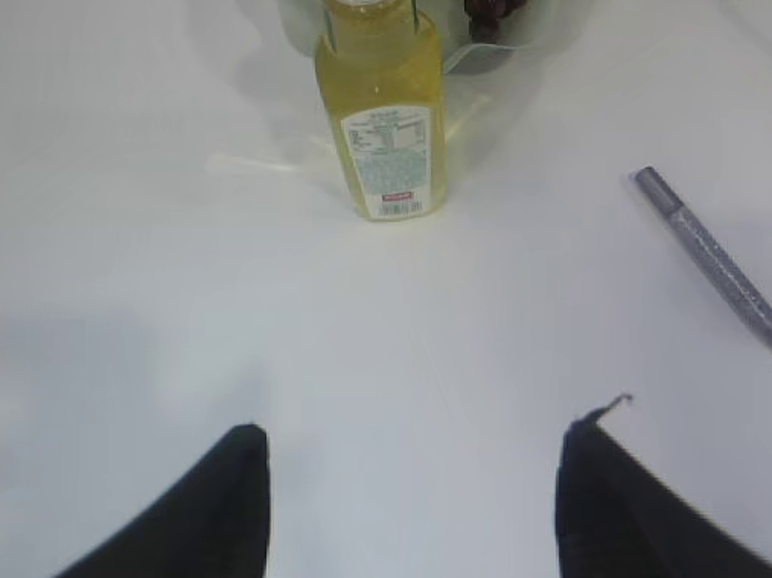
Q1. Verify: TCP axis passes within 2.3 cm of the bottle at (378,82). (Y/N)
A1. N

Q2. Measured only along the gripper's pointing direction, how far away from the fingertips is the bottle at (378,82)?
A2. Approx. 24.3 cm.

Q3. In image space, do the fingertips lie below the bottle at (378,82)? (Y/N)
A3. Y.

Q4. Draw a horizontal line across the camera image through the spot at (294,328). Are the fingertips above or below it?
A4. Below.

